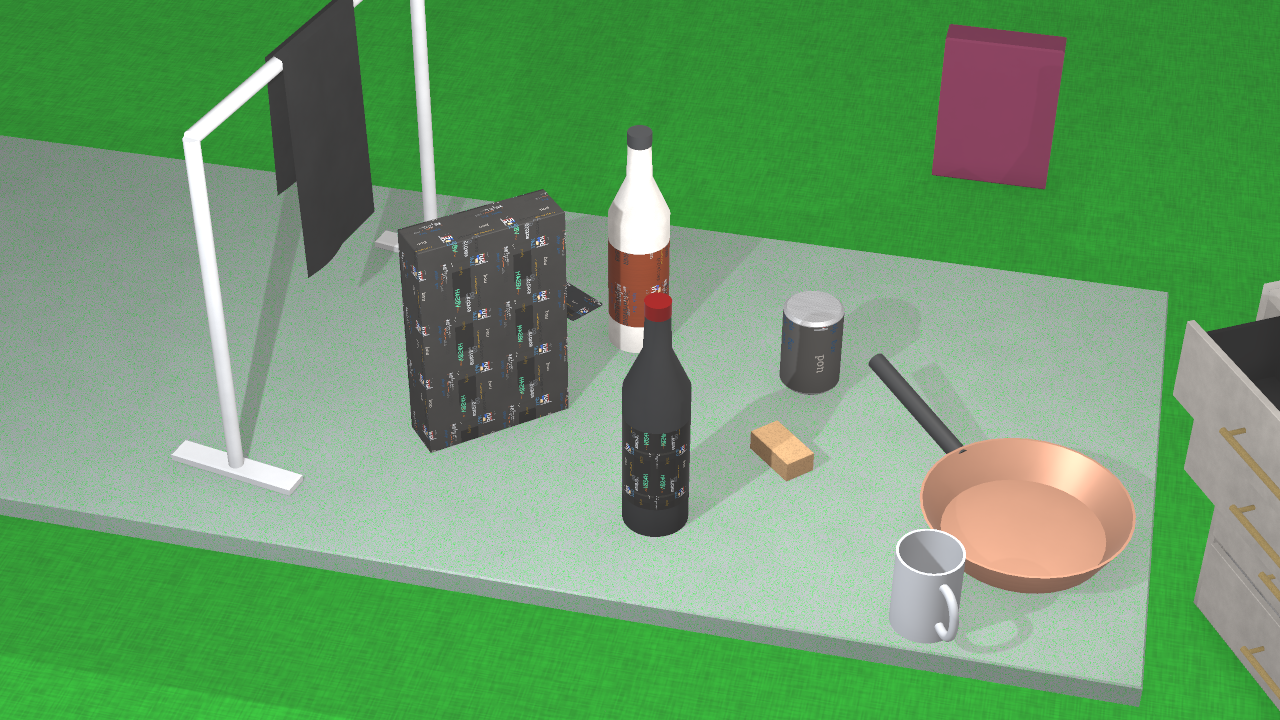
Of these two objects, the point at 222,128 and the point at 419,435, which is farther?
the point at 222,128

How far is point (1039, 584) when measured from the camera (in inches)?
91.68

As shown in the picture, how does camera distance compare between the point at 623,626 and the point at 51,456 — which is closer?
the point at 51,456

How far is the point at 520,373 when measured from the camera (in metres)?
2.542

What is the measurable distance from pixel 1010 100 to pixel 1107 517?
7.119 feet

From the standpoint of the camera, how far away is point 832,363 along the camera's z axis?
2.614m

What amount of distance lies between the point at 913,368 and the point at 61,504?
40.99 inches

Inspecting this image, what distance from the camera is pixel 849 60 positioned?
16.485ft

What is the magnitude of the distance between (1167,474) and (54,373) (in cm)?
204.4

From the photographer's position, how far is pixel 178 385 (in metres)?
2.645

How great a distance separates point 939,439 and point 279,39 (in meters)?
2.979

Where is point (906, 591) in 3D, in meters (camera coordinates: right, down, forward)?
(0.281, 0.244, 2.262)

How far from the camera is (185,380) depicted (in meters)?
2.653

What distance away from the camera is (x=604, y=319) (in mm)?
2761

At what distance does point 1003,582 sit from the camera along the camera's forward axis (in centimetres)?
234.1

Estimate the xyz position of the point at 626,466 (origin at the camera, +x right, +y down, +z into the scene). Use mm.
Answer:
(-15, 119, 2389)

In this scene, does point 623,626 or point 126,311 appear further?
point 623,626
